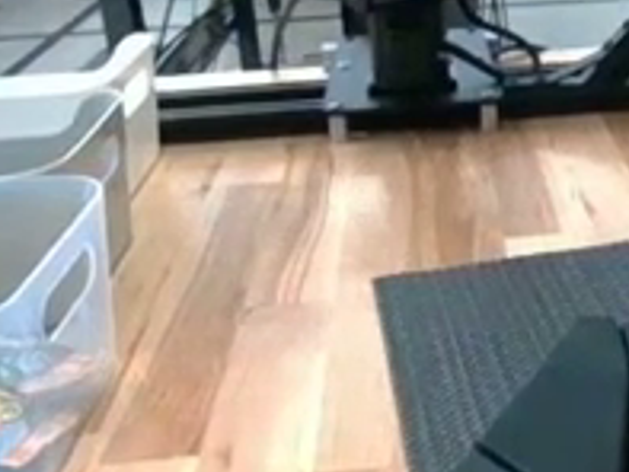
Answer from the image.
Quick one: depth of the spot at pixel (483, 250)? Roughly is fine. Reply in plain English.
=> The camera is separated from the spot at pixel (483, 250) by 56 cm.
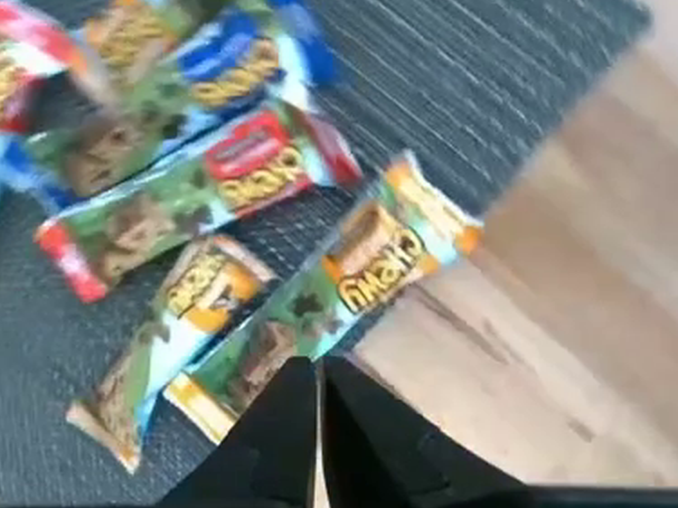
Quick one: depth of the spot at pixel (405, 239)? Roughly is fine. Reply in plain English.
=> The camera is separated from the spot at pixel (405, 239) by 21 cm.
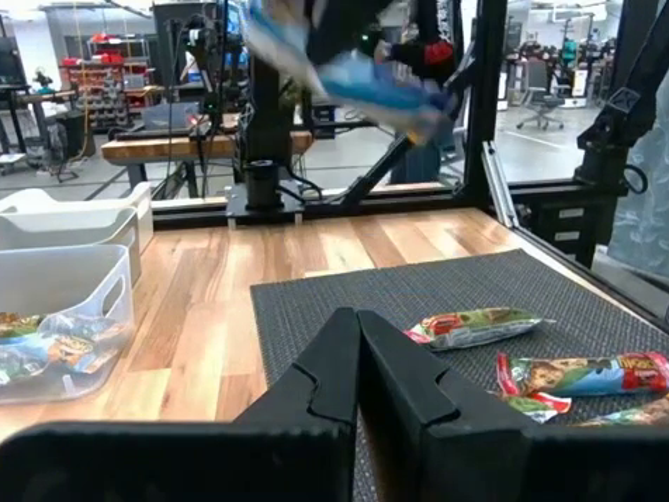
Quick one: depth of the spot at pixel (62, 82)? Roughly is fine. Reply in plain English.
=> The camera is separated from the spot at pixel (62, 82) by 404 cm.
